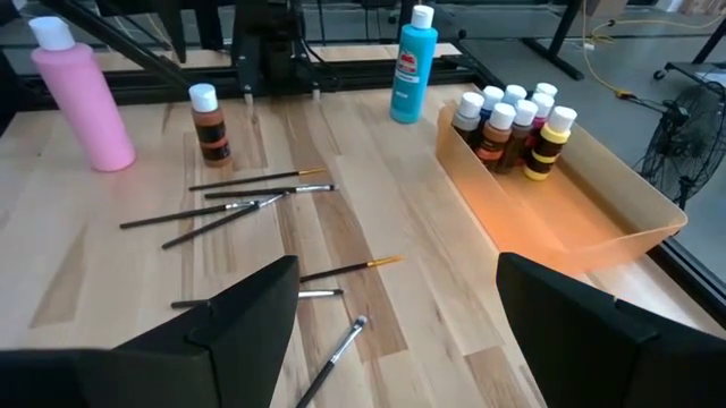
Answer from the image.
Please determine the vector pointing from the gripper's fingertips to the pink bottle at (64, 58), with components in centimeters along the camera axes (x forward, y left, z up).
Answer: (23.6, 30.2, 15.7)
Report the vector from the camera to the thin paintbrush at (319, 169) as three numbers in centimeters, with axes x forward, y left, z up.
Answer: (47.8, 6.6, 4.4)
